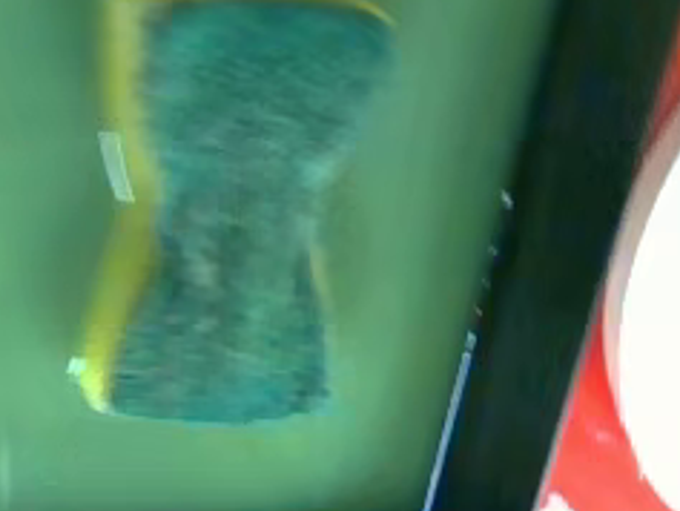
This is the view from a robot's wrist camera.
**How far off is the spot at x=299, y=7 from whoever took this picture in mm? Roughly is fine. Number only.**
179

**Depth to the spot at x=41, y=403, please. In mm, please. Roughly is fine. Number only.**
214

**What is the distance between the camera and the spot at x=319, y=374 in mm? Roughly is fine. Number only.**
208

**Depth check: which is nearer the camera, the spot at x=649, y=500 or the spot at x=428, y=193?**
spot at x=428, y=193

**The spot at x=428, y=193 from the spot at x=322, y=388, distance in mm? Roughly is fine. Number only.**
56

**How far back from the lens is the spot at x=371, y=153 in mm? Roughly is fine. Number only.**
221

